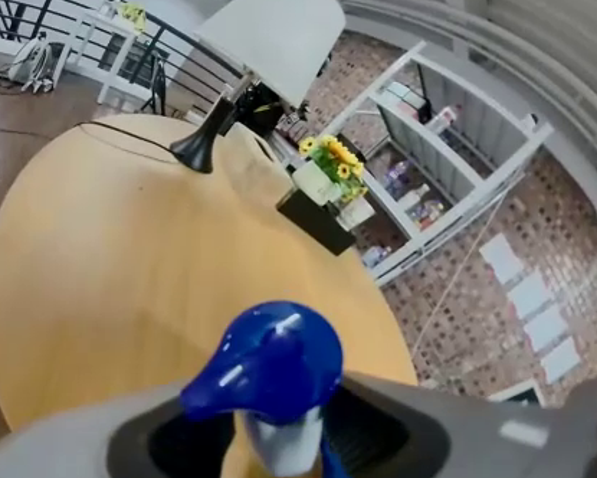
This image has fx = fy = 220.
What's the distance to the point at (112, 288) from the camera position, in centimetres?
Roughly 14 cm
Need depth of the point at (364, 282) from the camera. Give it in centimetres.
Roughly 73 cm
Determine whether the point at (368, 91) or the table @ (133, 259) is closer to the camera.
The table @ (133, 259)
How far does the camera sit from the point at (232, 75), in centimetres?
Roughly 254 cm
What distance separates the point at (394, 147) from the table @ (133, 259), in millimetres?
Roughly 2022 mm
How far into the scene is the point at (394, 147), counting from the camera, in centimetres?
Roughly 176 cm
